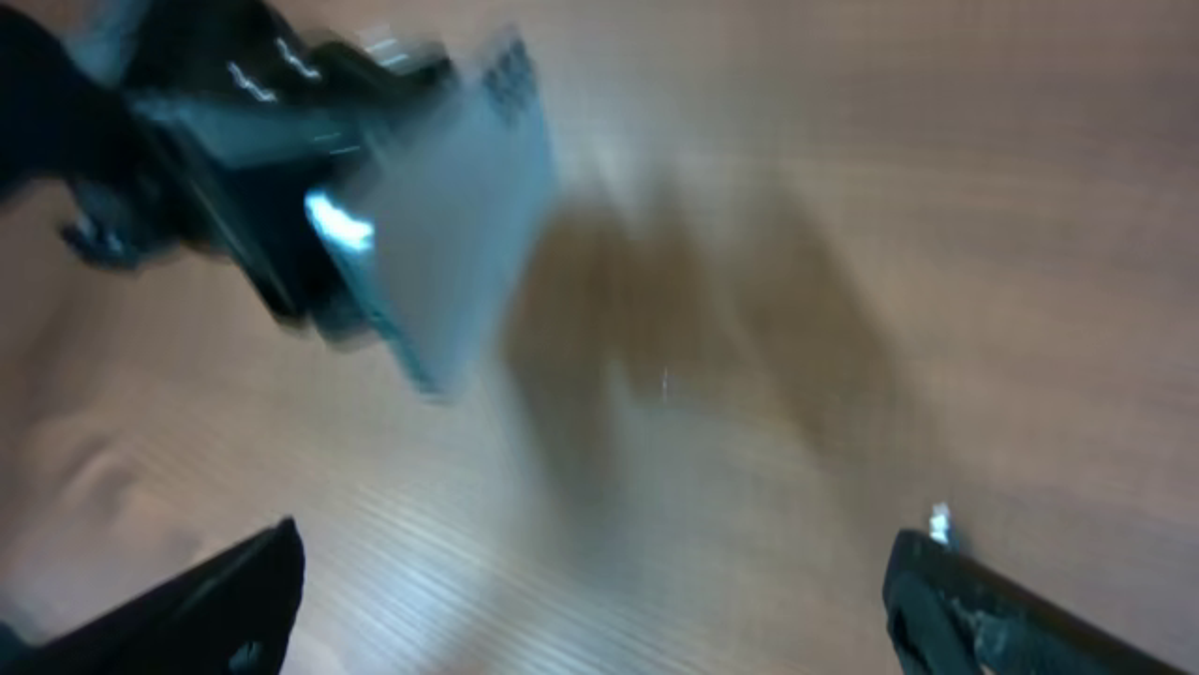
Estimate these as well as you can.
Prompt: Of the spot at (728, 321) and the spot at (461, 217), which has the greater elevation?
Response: the spot at (461, 217)

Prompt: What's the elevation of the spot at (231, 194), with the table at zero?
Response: 211mm

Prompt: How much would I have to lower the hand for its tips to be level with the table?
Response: 251mm

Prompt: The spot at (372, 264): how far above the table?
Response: 217mm

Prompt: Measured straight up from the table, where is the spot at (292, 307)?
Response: 174mm

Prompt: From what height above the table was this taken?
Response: 339mm

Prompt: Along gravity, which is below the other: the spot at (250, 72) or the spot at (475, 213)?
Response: the spot at (475, 213)

